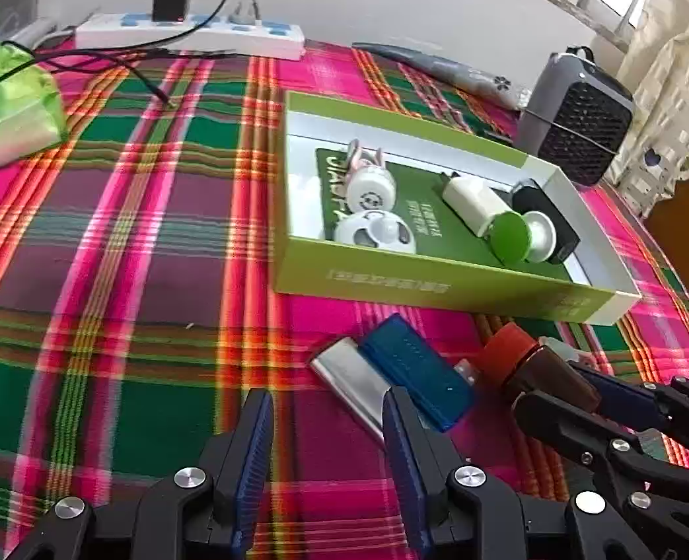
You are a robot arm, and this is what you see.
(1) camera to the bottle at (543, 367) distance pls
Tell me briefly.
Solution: Maybe 15.3 cm.
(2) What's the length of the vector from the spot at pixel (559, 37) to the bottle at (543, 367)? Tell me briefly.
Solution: Around 78.7 cm, point to point.
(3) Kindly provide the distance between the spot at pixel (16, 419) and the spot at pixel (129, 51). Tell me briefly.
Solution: Roughly 36.5 cm.
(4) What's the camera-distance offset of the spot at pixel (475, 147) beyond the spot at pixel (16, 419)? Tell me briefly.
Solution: The spot at pixel (475, 147) sits 18.9 cm further back.
